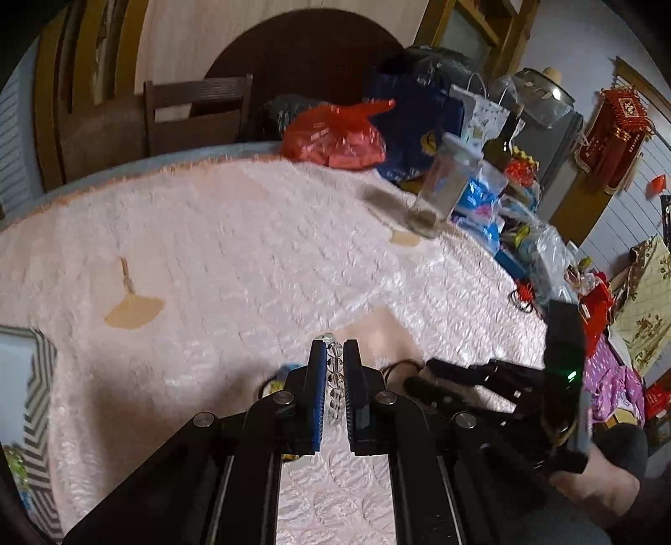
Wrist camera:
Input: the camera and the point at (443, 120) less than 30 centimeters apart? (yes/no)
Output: No
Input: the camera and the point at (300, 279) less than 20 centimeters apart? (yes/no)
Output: No
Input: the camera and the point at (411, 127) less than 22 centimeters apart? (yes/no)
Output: No
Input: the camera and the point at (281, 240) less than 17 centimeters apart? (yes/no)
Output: No
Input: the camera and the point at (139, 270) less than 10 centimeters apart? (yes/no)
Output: No
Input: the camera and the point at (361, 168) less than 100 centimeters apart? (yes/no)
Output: Yes
